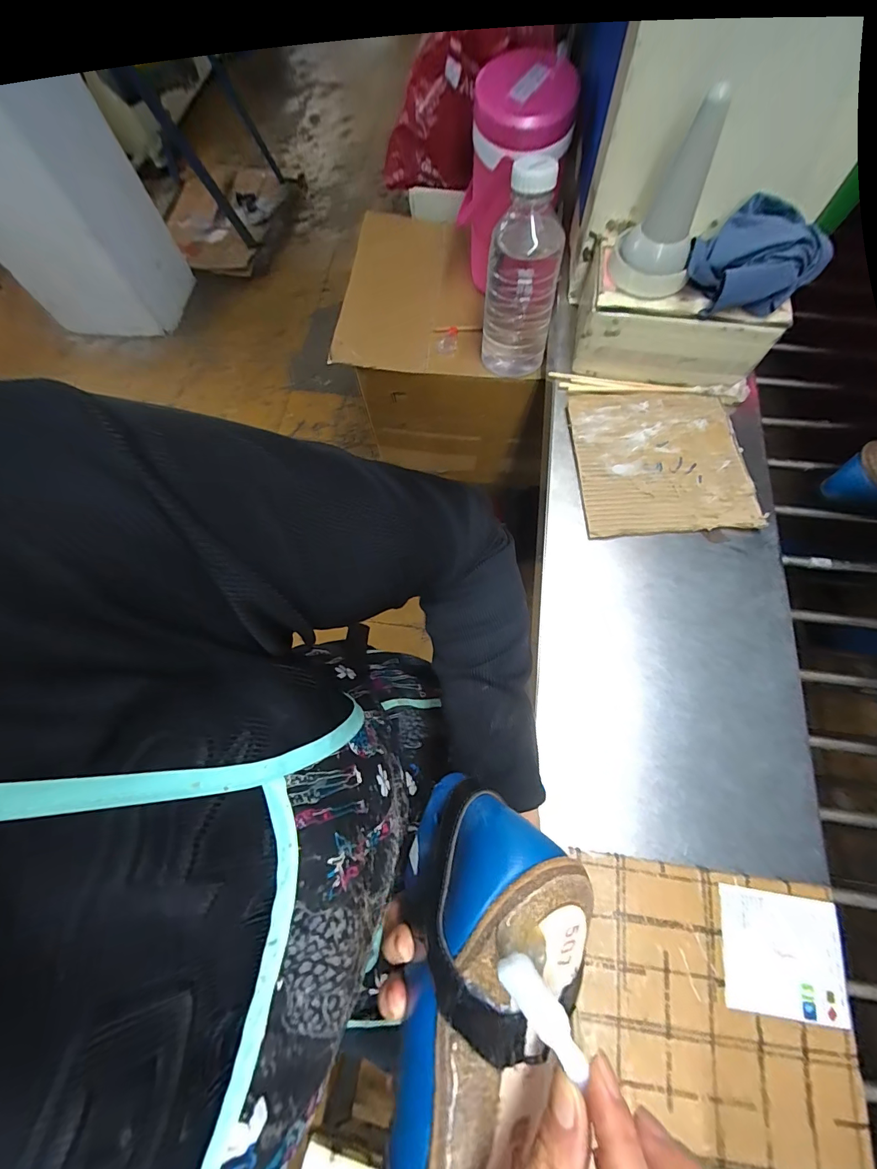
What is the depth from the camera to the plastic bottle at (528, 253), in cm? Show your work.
Opposite edges: (542, 154), (505, 377)
Real span across the view ≈ 29.1 cm
Span in the image = sqrt((542 - 505)^2 + (377 - 154)^2) = 226 px
Focal length ≈ 420 px
Distance = focal length * real span / span in the image = 420 * 29.1 / 226 = 54.1 cm
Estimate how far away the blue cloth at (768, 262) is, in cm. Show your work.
Opposite edges: (702, 312), (816, 226)
Real span across the view ≈ 13.9 cm
Span in the image = sqrt((816 - 702)^2 + (312 - 226)^2) = 143 px
Distance = focal length * real span / span in the image = 420 * 13.9 / 143 = 40.8 cm
